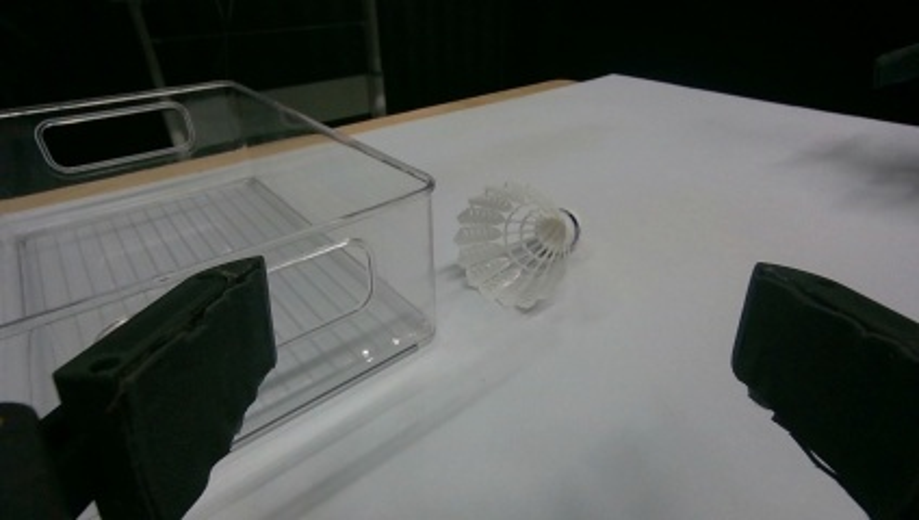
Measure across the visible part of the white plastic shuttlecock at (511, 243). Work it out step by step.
Actual span ~ 6.7 cm
Opposite edges: (462, 213), (563, 276)
Span in the image = sqrt((563 - 462)**2 + (276 - 213)**2) = 119 px
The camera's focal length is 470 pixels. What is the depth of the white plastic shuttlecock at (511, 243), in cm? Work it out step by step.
Distance from the camera = focal length * actual span / span in the image = 470 * 6.7 / 119 = 26.5 cm
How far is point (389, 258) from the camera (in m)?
0.182
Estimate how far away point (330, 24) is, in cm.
139.1
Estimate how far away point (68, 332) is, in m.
0.127
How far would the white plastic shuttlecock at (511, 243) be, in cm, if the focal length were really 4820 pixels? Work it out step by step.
Distance from the camera = focal length * actual span / span in the image = 4820 * 6.7 / 119 = 271.4 cm
